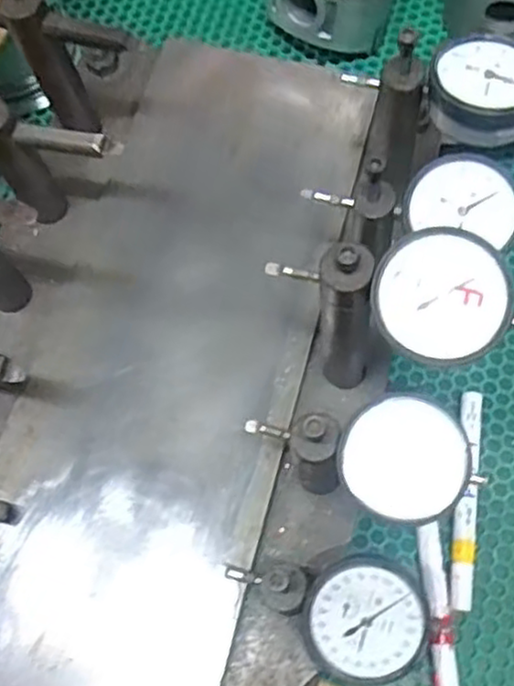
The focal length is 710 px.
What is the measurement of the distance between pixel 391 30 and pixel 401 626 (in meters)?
0.54

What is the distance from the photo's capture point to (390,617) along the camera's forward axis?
30.7 centimetres

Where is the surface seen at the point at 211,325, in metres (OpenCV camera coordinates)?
(-0.024, -0.009, 0.405)

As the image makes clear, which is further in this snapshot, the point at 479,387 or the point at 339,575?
the point at 479,387

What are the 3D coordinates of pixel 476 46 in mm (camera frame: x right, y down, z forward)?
(110, -147, 352)

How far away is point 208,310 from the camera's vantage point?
16.09 inches

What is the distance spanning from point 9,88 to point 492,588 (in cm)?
54.1

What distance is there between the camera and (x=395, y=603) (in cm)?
30.6

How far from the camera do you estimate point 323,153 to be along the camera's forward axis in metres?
0.44

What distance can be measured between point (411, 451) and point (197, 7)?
1.760 ft

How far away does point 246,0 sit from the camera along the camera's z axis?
2.218ft

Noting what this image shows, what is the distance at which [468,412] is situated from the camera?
48.8cm

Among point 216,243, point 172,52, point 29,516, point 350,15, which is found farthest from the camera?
point 350,15

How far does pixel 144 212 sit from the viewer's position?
1.458 feet

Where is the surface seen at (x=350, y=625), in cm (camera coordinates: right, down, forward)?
(4.2, 12.6, 31.0)

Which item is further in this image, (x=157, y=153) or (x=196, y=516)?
(x=157, y=153)

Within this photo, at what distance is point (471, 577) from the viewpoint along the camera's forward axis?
0.45 metres

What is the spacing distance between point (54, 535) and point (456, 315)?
0.777ft

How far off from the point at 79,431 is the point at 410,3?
49.8 cm

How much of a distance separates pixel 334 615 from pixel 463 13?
50.0 centimetres

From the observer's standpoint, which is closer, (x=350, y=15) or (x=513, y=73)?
(x=513, y=73)

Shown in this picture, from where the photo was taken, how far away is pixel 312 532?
36.4cm

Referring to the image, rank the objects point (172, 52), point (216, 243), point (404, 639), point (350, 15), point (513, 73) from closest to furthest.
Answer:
1. point (404, 639)
2. point (513, 73)
3. point (216, 243)
4. point (172, 52)
5. point (350, 15)
